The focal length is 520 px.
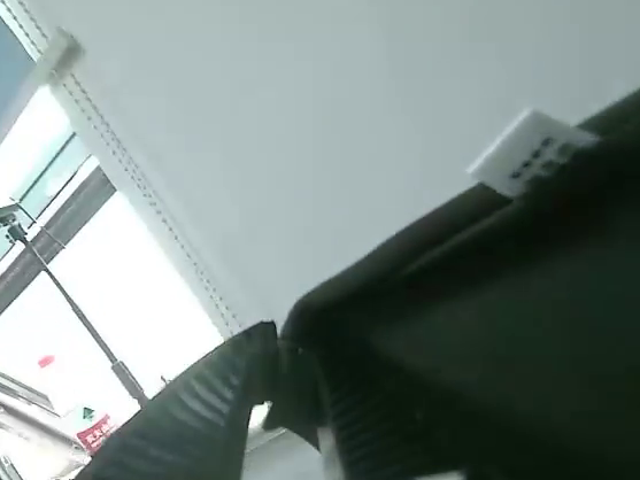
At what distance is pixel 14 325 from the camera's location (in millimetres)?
1872

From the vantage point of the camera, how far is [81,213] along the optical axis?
5.118 ft

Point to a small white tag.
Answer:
(531, 159)

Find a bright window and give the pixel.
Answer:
(49, 302)

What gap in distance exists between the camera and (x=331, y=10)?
56.3 centimetres

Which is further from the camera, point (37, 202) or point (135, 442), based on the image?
point (37, 202)

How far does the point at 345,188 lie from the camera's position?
606mm

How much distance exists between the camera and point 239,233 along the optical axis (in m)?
0.662

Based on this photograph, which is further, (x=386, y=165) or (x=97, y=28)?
(x=97, y=28)

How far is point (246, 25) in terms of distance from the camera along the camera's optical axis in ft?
1.951

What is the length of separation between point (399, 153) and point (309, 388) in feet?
1.591

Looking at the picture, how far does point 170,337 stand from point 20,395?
2.539 feet

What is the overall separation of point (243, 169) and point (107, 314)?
126.9 centimetres

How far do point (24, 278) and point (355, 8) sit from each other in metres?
1.604

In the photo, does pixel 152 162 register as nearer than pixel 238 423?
No

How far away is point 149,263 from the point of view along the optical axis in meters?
1.599

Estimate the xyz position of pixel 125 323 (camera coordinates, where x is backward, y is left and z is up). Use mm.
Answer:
(-1687, 635, -273)

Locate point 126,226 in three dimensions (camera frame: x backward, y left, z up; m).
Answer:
(-1.588, 0.594, 0.041)

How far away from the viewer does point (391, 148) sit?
1.902 ft
